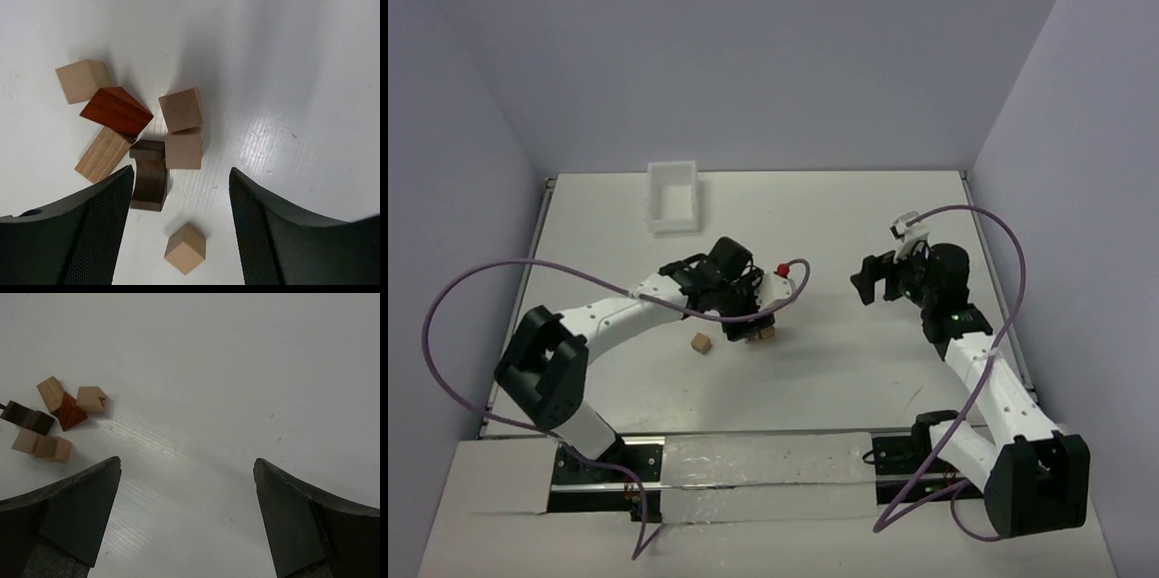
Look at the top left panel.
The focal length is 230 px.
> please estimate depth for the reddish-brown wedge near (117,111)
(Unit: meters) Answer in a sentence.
Relative to the camera, the reddish-brown wedge near (117,111) sits at a depth of 0.19 m.
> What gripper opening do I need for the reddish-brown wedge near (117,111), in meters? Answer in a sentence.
To grasp the reddish-brown wedge near (117,111), the gripper must open about 0.03 m.
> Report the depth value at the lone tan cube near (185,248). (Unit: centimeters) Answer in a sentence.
The camera is separated from the lone tan cube near (185,248) by 22 cm.
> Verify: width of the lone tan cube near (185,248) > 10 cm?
No
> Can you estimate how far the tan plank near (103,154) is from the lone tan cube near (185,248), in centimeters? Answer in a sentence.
The segment joining the lone tan cube near (185,248) and the tan plank near (103,154) has a length of 12 cm.
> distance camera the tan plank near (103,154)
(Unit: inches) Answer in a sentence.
Along the camera's viewing axis, the tan plank near (103,154) is 9 in out.
